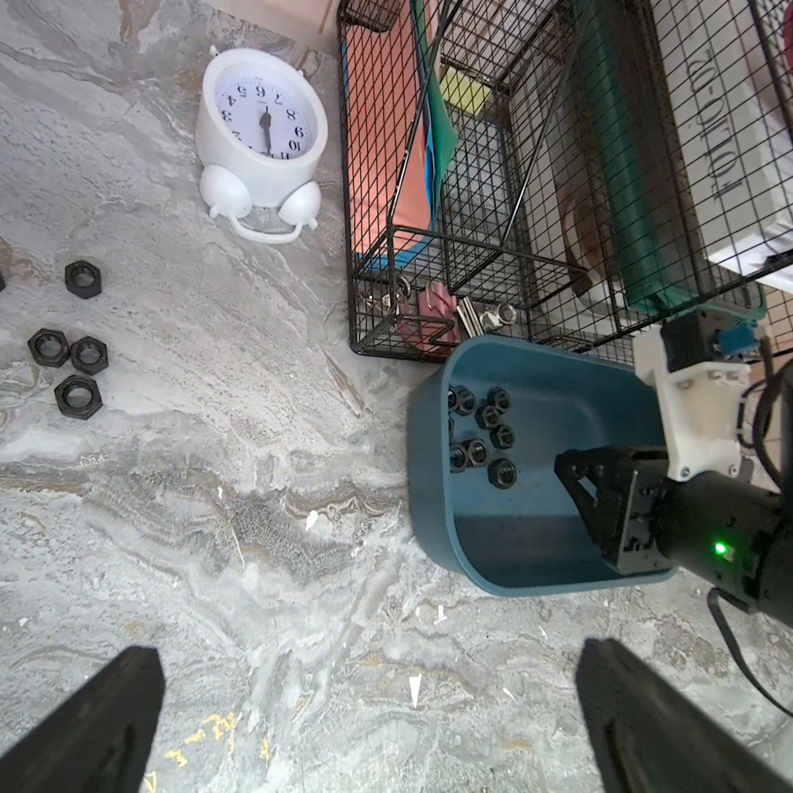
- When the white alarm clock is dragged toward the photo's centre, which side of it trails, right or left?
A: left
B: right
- A
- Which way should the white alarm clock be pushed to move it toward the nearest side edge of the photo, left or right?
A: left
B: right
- A
